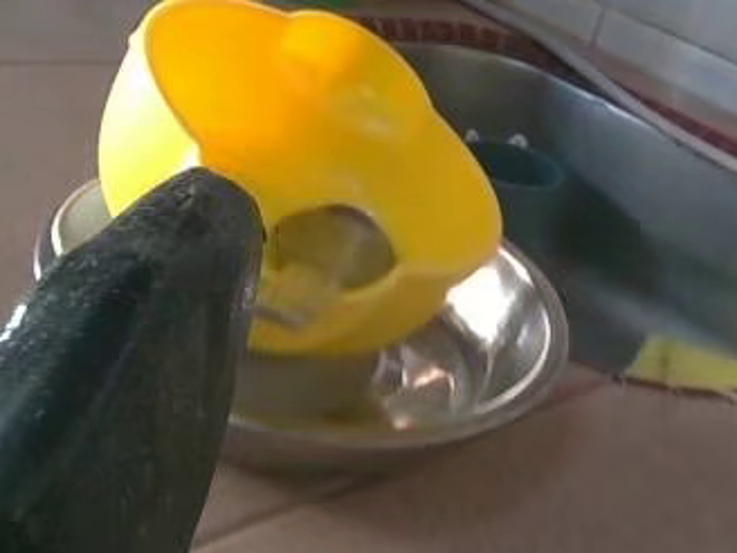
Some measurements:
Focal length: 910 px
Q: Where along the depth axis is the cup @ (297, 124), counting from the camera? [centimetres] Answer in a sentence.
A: The camera sees the cup @ (297, 124) at a depth of 27.9 cm.
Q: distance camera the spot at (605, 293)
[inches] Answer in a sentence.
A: Seen from the camera, the spot at (605, 293) lies at a depth of 26.1 in.
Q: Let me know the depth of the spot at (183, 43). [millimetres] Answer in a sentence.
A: The spot at (183, 43) sits 248 mm from the camera.
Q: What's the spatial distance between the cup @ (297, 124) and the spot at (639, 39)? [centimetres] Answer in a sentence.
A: Going straight from the cup @ (297, 124) to the spot at (639, 39) covers 52.4 cm.
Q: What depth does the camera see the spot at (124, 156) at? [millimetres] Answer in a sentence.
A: Looking through the camera, the spot at (124, 156) is about 228 mm away.
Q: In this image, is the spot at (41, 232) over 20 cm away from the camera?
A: yes
